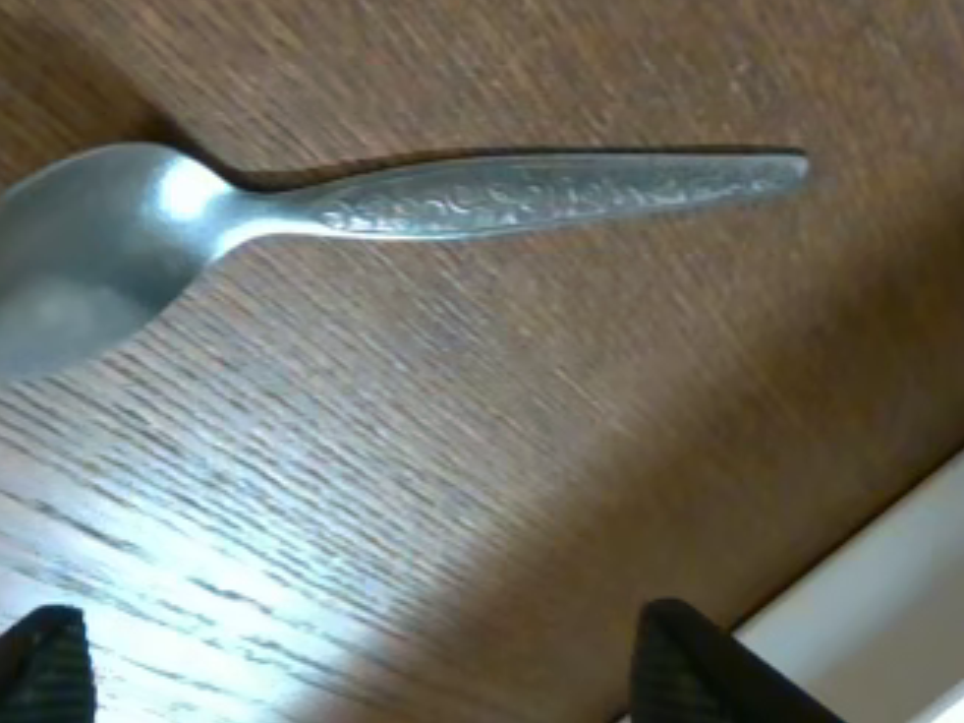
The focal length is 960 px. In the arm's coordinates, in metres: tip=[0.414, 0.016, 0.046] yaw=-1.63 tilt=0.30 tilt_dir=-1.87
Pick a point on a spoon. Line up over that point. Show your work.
Spoon: at (66, 264)
Spot straight below the gripper: (255, 363)
Gap right in the picture ≈ -0.023 m
Gap up in the picture ≈ 0.025 m
Picture right, in the arm's axes = (cos(yaw), sin(yaw)) = (cos(-1.63), sin(-1.63)) = (-0.059, -0.998)
Picture up, in the arm's axes = (-sin(yaw), cos(yaw)) = (0.998, -0.059)
Move = gap right × picture right + gap up × picture up = -0.023 × (-0.059, -0.998) + 0.025 × (0.998, -0.059) = (0.026, 0.021) m
New position = tip + move = (0.414, 0.016) + (0.026, 0.021) = (0.440, 0.037) m
Distance to move = √(0.026² + 0.021²) = 0.033 m
Already lined up (within 0.02 m)? 0.033 ≥ 0.02, so no
